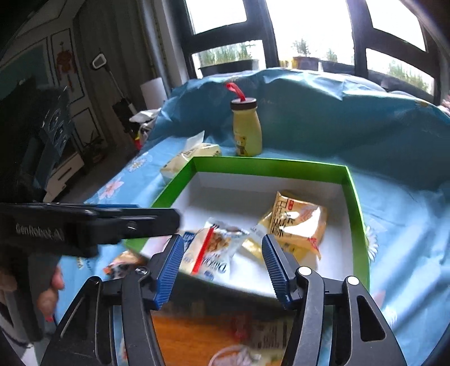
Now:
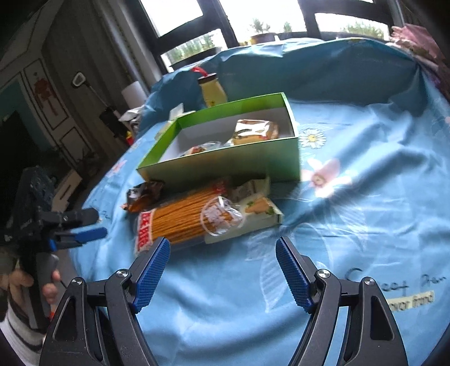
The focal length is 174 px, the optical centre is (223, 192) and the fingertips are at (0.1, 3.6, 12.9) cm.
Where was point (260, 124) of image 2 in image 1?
[309, 214]
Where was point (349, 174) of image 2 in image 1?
[388, 314]
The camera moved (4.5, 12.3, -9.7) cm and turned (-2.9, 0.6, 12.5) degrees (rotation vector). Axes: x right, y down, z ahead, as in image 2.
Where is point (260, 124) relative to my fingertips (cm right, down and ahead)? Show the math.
In image 1: (309, 214)
Lens distortion: too large to triangulate
Depth ≈ 30.8 cm
Right of the camera ≈ 7.1 cm
Down from the camera ≈ -12.9 cm
From the fingertips = (right, down, depth) - fingertips = (7.1, -12.9, 30.8) - (0.1, 3.6, 12.9) = (7.0, -16.5, 17.9) cm
Between the fingers? no
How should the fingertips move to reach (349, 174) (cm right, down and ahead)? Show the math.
In image 1: (388, 314)
Lens distortion: too large to triangulate
Depth ≈ 19.3 cm
Right of the camera ≈ 17.4 cm
Down from the camera ≈ -2.4 cm
From the fingertips = (right, down, depth) - fingertips = (17.4, -2.4, 19.3) - (0.1, 3.6, 12.9) = (17.3, -6.0, 6.4) cm
Between the fingers? no
